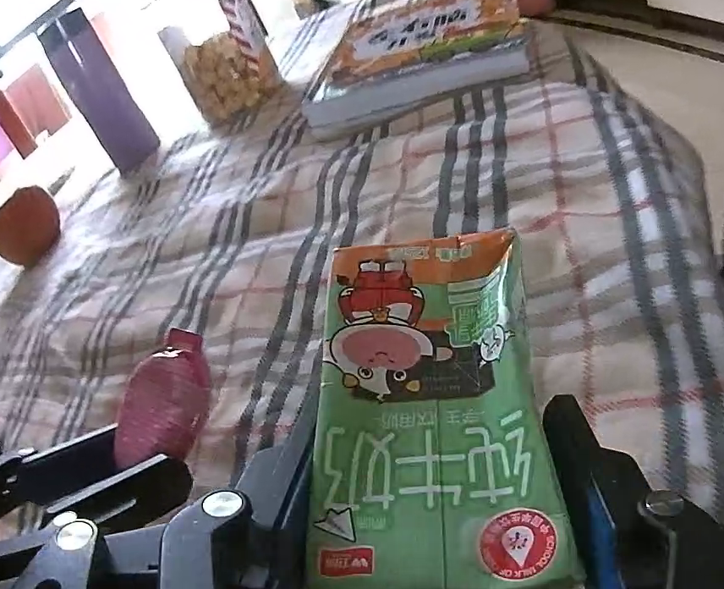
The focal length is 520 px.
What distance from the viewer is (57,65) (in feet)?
1.509

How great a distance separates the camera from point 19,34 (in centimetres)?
283.7

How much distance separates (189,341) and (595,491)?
0.144 m

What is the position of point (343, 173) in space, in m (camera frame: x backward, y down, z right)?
(-0.292, -0.069, -0.011)

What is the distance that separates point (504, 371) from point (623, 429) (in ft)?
0.207

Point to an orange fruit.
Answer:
(24, 223)

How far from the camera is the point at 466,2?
38.4 centimetres

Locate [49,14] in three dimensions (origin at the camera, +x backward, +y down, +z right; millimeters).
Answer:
(-2890, -1950, -2371)

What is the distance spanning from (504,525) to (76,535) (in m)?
0.072

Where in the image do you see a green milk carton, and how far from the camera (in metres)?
[441, 410], 0.097 metres

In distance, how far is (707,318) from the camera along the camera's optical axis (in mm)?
125

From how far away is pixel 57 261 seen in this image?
443 mm

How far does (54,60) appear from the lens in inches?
17.96

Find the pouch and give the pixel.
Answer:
(166, 397)

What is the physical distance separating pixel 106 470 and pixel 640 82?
1.396 metres

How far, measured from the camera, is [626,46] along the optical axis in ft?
4.184

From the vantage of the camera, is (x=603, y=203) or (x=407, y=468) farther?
(x=603, y=203)

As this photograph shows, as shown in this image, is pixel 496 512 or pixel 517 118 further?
pixel 517 118

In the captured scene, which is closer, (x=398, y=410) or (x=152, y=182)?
(x=398, y=410)

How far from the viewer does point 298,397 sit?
20.1 centimetres
